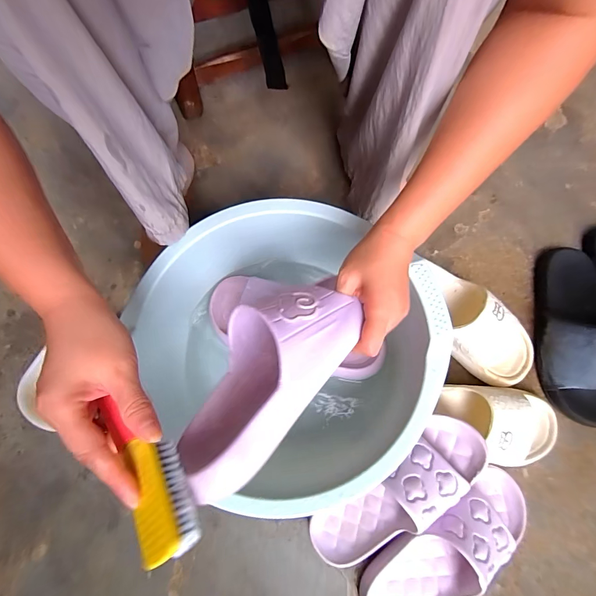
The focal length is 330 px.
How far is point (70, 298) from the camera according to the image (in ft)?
0.79

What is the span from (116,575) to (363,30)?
68.4cm

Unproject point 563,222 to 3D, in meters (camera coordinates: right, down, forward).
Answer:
(0.444, -0.124, 0.562)

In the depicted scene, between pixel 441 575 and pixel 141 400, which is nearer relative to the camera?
pixel 141 400

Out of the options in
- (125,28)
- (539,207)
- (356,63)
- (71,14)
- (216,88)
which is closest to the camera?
(71,14)

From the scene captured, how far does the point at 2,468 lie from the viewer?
0.48m

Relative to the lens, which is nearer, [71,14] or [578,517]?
[71,14]

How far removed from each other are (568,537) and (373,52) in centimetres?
63.6

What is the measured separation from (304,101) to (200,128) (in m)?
0.20

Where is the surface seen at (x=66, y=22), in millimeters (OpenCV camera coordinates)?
(-149, -175, 225)

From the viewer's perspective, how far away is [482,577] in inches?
13.77

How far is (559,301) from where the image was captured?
0.49 meters

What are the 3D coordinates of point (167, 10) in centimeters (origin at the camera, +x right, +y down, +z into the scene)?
(-9.7, -21.1, 26.0)

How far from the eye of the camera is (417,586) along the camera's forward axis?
0.40 meters

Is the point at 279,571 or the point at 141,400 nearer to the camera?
the point at 141,400

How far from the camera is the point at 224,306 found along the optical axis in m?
0.48

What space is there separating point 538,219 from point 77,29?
644mm

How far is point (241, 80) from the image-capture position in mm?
662

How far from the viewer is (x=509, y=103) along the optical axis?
0.26 metres

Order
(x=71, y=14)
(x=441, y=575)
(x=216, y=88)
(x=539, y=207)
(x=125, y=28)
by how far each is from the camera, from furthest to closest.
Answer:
(x=216, y=88) → (x=539, y=207) → (x=441, y=575) → (x=125, y=28) → (x=71, y=14)

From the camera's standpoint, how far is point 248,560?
1.403 ft

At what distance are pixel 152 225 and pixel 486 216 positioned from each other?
52.0cm
